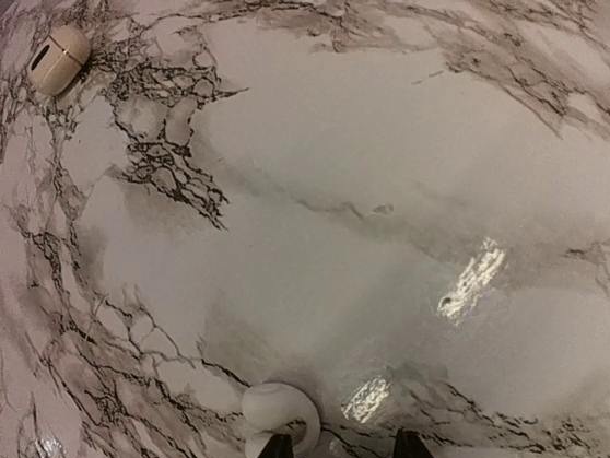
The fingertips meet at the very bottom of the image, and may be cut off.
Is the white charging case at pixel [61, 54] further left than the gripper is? yes
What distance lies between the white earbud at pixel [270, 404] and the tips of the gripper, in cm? 2.4
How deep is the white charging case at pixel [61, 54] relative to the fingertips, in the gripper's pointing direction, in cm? 13.2
